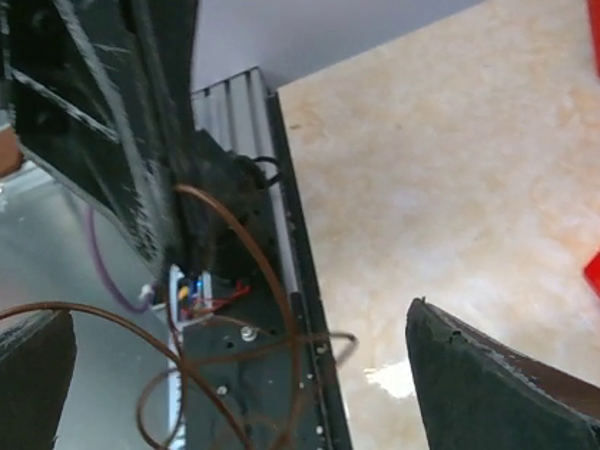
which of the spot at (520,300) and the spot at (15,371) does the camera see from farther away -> spot at (520,300)
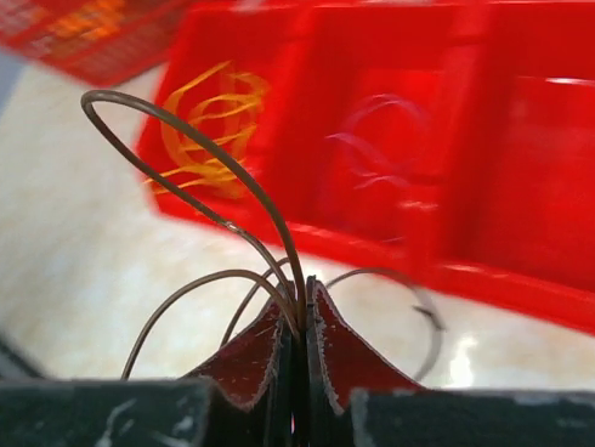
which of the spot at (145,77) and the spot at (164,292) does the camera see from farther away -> spot at (145,77)
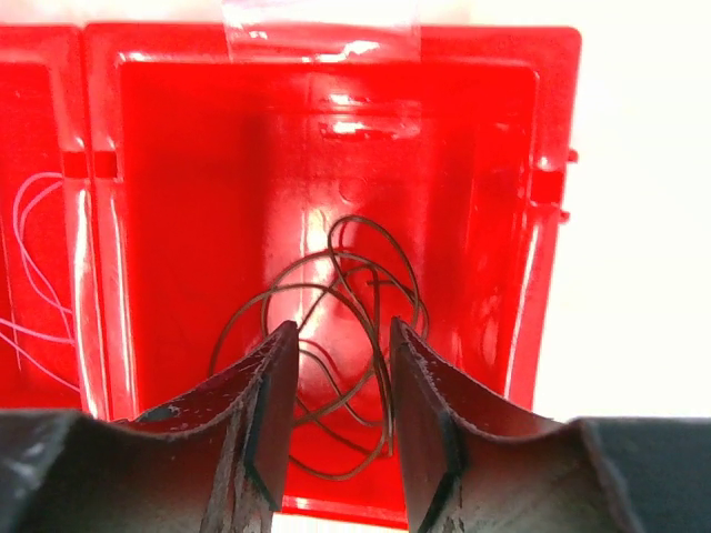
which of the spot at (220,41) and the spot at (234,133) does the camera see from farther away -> spot at (234,133)
